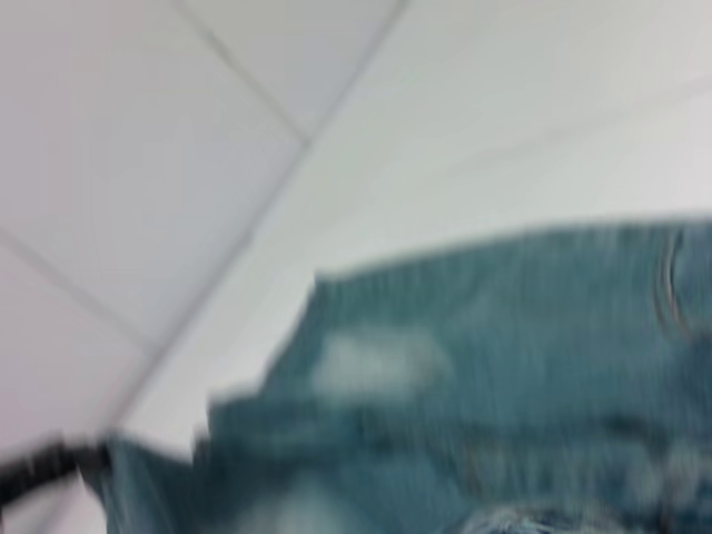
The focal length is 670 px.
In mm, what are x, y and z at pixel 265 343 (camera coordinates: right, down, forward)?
(-101, 77, 697)

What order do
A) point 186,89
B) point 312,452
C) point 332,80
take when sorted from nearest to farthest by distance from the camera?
point 312,452 < point 186,89 < point 332,80

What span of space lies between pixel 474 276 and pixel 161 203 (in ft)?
1.992

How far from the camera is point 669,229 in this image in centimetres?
35.1

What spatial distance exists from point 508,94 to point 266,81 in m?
0.503

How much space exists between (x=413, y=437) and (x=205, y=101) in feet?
2.389

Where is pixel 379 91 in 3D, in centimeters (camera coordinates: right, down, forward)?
(2.5, -25.8, 98.4)

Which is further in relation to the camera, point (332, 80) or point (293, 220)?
point (332, 80)

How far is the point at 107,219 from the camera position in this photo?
90.8 cm

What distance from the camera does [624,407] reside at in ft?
0.949

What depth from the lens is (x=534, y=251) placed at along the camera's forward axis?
42.8 centimetres

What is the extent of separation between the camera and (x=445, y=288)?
0.494 meters

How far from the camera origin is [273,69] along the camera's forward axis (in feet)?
3.446

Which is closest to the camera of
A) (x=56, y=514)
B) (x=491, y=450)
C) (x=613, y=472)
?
(x=613, y=472)

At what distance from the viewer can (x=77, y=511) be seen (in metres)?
0.787

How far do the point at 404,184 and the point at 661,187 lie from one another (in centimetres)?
32.4

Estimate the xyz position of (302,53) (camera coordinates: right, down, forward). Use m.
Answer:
(-0.097, -0.342, 1.079)

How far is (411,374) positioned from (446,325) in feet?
0.131

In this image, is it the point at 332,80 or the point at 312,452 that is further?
the point at 332,80

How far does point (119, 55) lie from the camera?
0.922 m

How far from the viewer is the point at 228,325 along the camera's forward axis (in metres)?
0.818

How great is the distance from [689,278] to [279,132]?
0.815 metres

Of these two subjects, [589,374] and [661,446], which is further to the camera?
[589,374]
